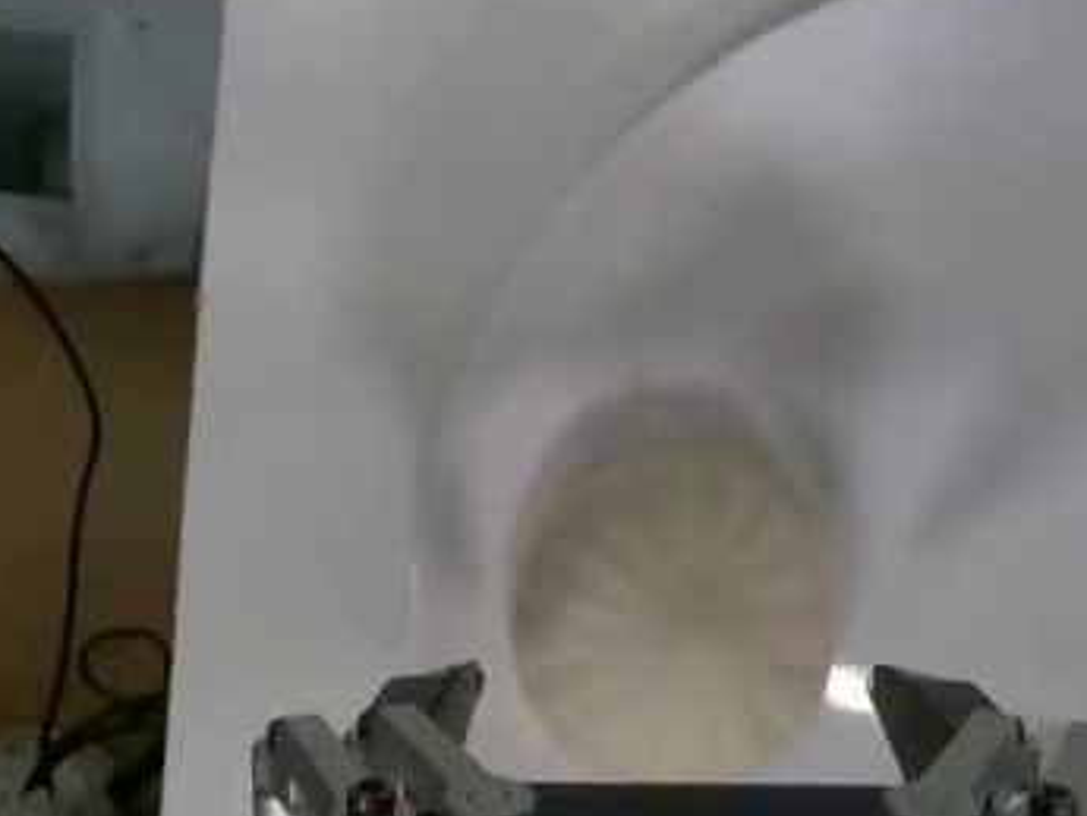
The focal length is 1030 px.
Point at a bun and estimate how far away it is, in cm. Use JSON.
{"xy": [672, 581], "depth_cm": 22.6}
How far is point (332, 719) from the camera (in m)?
0.279
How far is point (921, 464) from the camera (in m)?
0.268
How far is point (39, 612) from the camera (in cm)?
102.6
